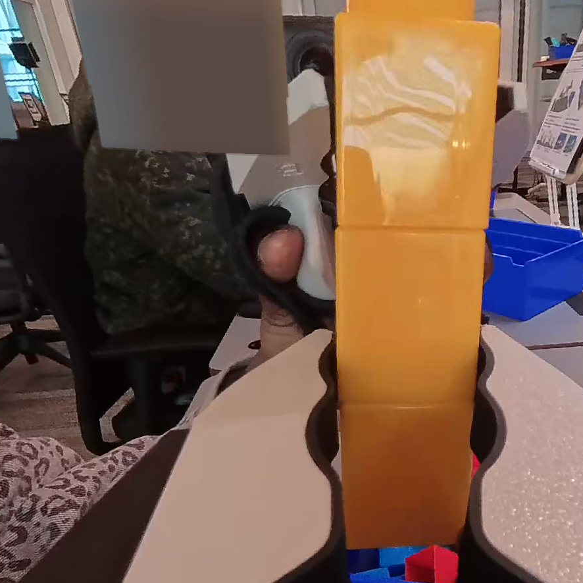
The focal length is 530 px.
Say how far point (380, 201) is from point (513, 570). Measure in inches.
2.8 inches.

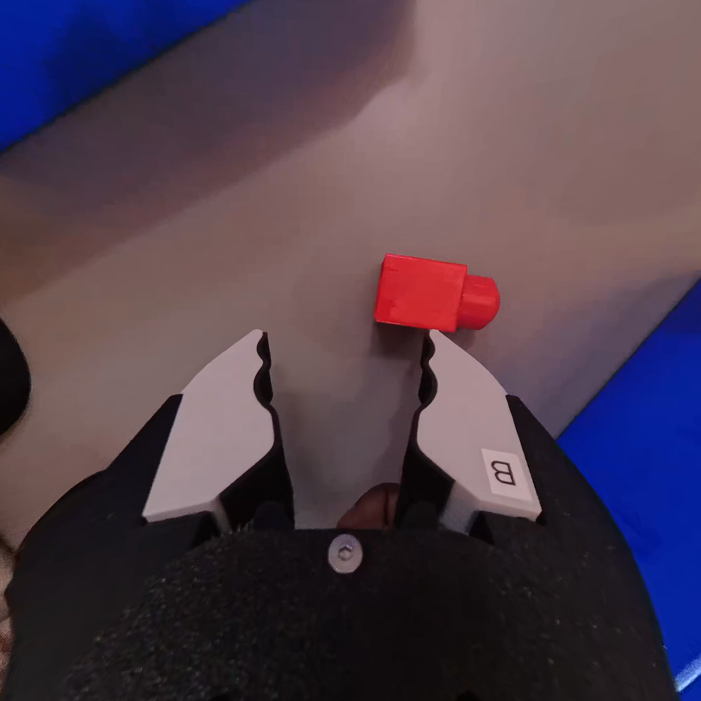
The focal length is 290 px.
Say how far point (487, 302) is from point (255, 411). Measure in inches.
4.5 inches.

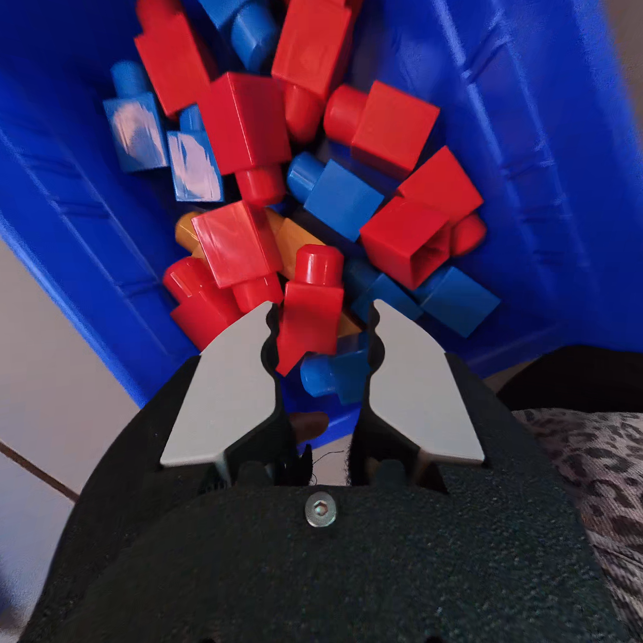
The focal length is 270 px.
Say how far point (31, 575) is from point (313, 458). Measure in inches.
16.5 inches.

